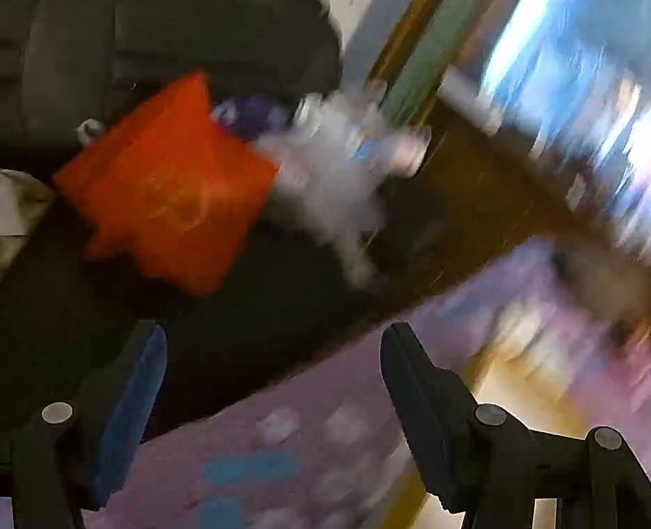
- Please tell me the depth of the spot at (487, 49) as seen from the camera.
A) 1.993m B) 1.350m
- B)
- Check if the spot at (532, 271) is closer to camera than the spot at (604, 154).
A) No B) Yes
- B)
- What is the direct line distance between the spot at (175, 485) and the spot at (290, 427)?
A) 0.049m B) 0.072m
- B)
